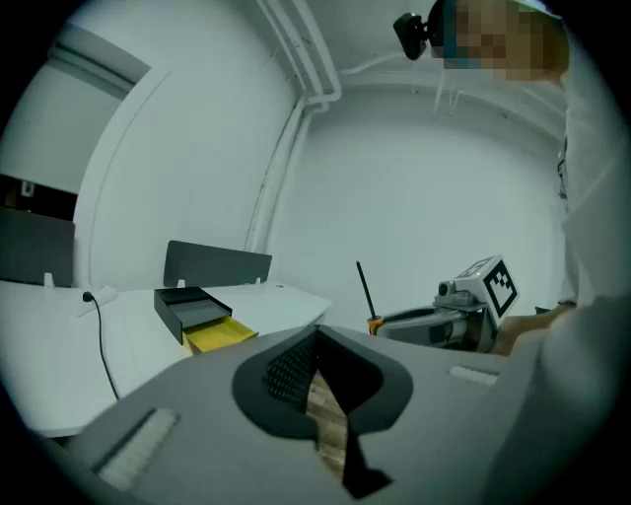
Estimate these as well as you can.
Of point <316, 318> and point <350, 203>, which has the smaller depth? point <316, 318>
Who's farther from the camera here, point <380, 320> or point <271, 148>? point <271, 148>
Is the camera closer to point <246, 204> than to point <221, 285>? no
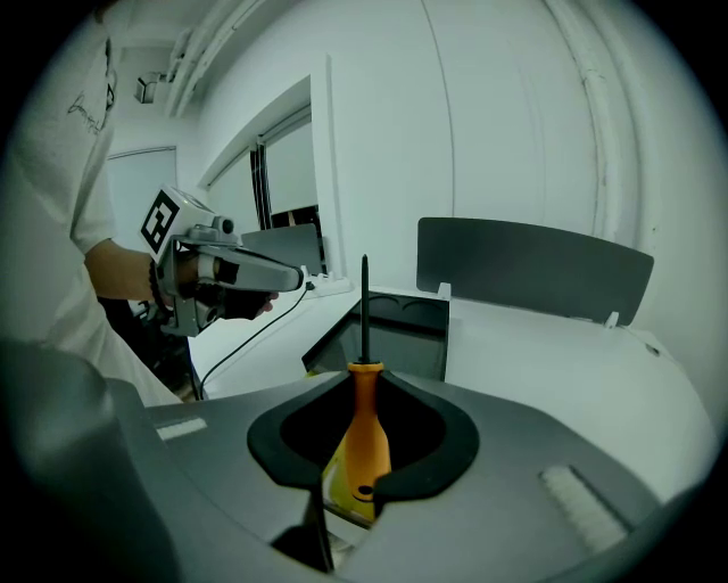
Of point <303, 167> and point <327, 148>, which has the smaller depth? point <327, 148>
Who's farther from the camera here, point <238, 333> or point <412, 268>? point <412, 268>
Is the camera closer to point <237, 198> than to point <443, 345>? no
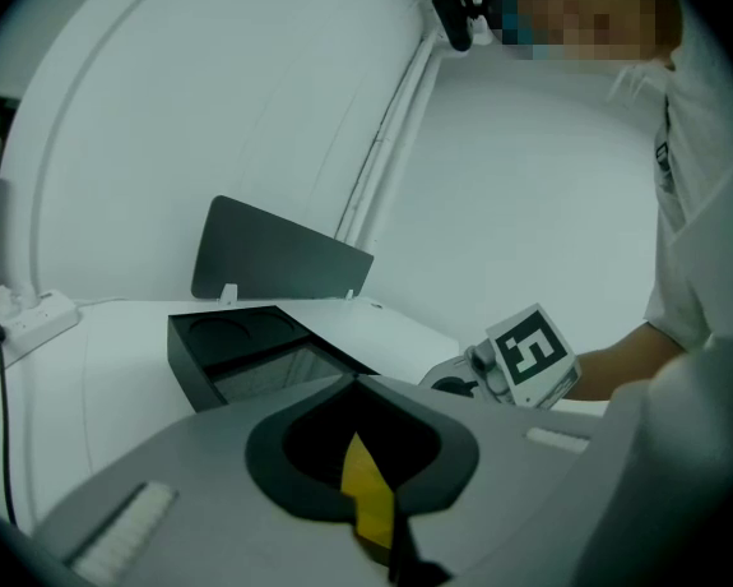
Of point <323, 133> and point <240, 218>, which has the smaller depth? point <240, 218>
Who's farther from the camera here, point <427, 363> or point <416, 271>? point <416, 271>
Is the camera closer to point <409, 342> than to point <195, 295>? no
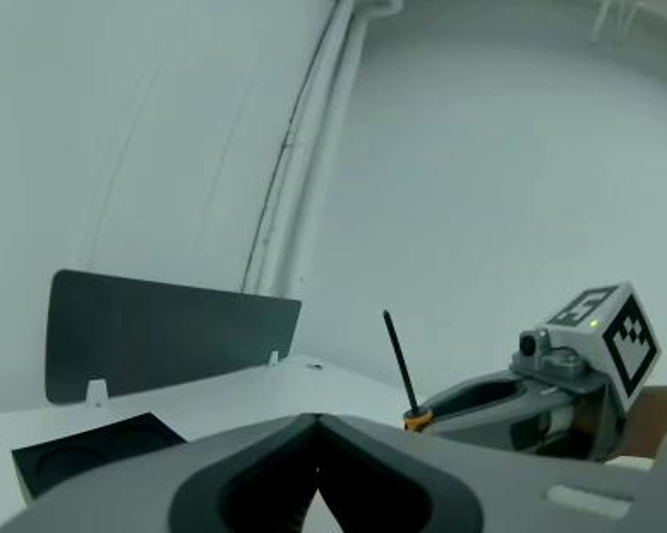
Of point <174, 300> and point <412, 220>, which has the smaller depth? point <174, 300>
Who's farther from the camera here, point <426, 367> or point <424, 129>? point <424, 129>
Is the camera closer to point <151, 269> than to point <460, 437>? no
